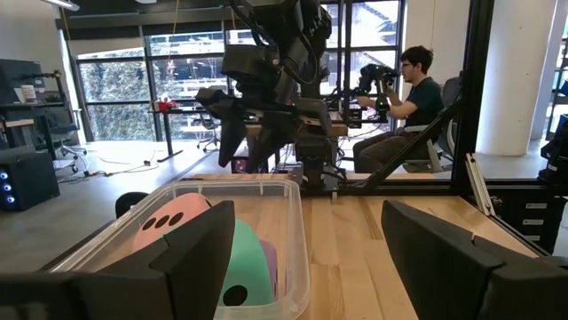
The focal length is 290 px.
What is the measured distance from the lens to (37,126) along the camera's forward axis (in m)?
3.48

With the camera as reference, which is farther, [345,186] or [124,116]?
[124,116]

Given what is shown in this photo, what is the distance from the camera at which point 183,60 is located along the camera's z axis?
4255 mm

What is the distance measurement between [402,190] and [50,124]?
4.40 m

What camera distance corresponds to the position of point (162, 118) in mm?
4398

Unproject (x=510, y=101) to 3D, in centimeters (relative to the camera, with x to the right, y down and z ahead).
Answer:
(284.1, -76.8, 358.6)

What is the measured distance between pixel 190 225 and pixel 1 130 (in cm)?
426.5

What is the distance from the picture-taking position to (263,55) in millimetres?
307

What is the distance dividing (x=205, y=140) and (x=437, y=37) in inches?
141.56

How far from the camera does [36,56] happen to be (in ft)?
13.20

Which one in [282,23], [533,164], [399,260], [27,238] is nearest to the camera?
[399,260]

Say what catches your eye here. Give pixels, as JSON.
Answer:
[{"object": "large windows", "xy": [124, 98]}]

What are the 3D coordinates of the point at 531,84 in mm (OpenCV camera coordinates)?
(3035, -961, 3512)

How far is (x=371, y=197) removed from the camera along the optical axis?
2.344 feet

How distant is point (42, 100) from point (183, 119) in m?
1.71

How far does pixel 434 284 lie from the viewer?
0.08 m

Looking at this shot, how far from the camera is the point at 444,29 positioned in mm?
3769

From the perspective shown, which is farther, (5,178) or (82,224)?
(5,178)
